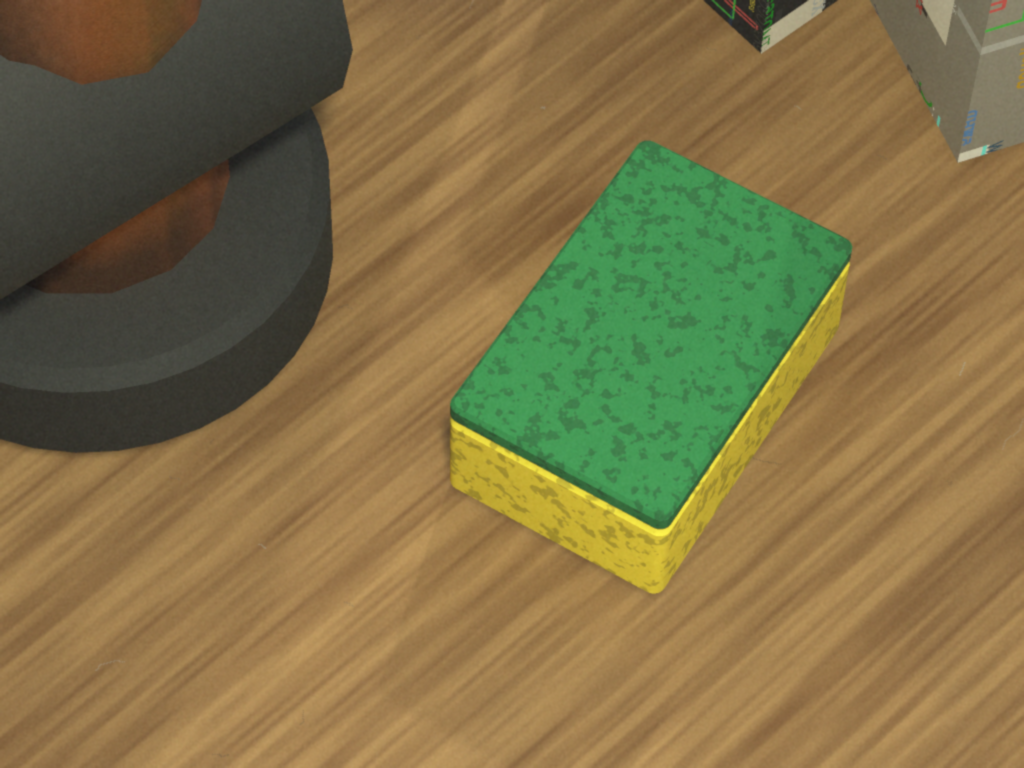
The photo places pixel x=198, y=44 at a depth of 76 centimeters.
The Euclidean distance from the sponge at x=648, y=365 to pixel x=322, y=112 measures 13 centimeters.
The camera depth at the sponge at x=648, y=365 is 81 centimeters.
